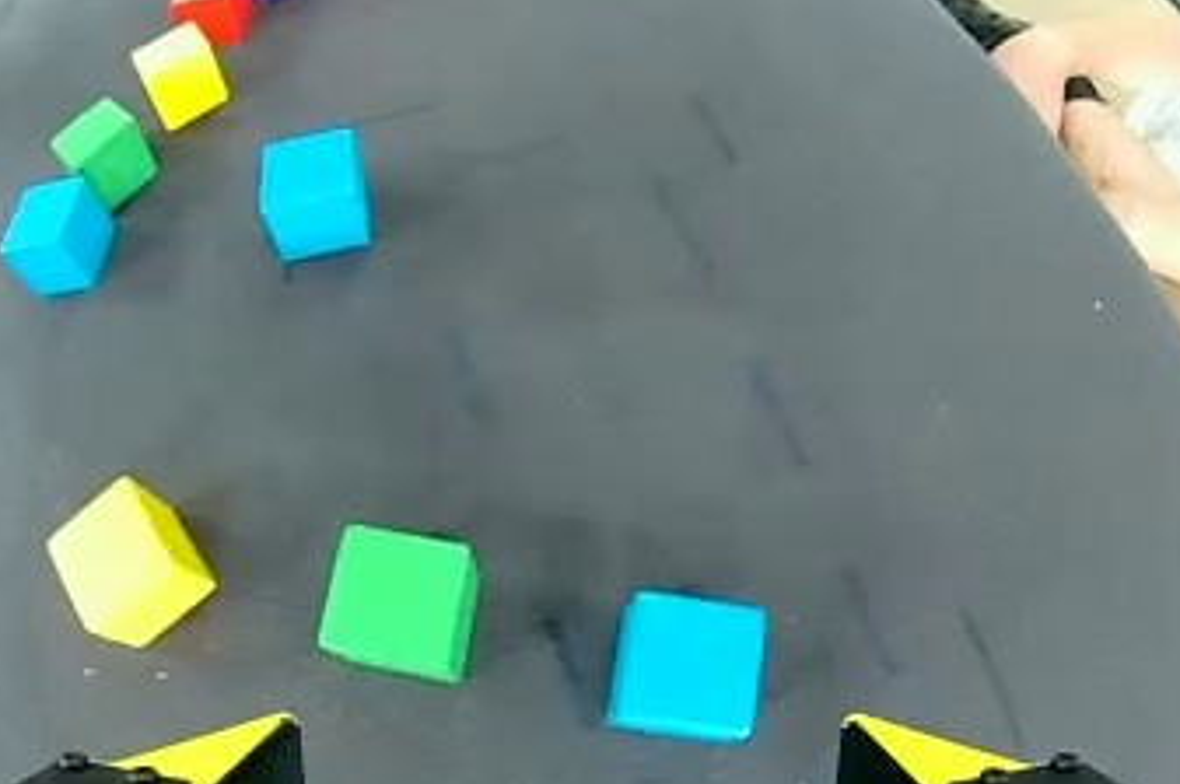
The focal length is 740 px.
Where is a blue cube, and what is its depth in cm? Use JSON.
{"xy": [684, 666], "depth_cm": 15.8}
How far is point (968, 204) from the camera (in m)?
0.26
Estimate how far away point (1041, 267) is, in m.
0.25
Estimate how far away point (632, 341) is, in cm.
22.2
